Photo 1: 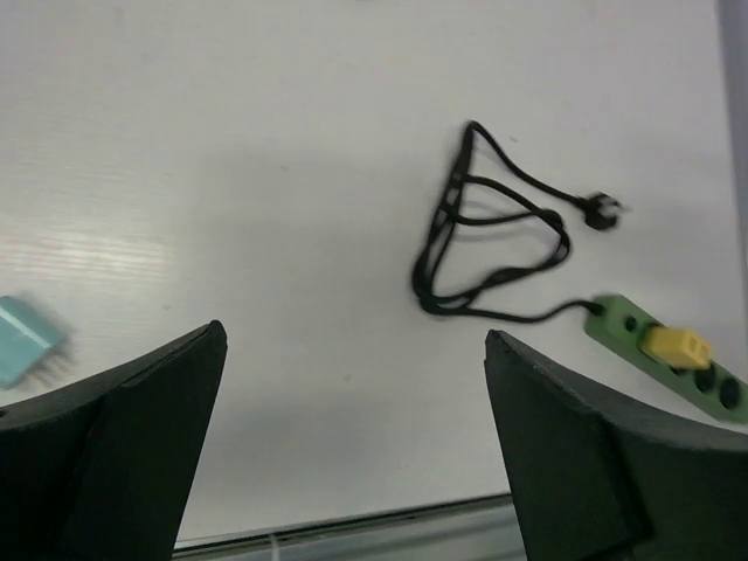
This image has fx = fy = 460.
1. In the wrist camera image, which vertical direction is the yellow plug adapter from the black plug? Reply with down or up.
Down.
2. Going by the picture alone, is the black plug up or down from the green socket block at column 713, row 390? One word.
Up.
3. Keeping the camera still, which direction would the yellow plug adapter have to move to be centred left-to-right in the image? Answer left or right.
Left.
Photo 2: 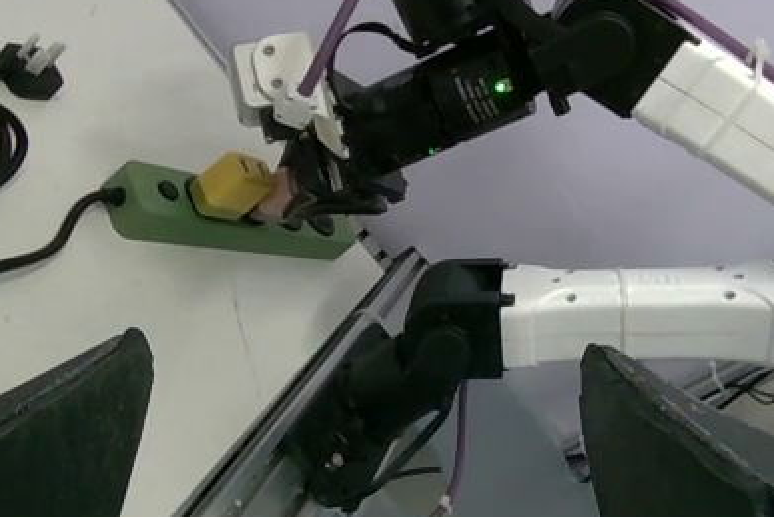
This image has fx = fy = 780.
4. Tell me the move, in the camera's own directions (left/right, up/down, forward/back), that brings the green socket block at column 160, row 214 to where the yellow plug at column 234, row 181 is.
Right: 1.8 inches, up: 0.9 inches, forward: 0.5 inches.
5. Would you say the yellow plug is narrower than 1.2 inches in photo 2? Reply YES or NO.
NO.
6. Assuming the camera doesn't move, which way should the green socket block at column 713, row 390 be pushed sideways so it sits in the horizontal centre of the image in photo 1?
Left.
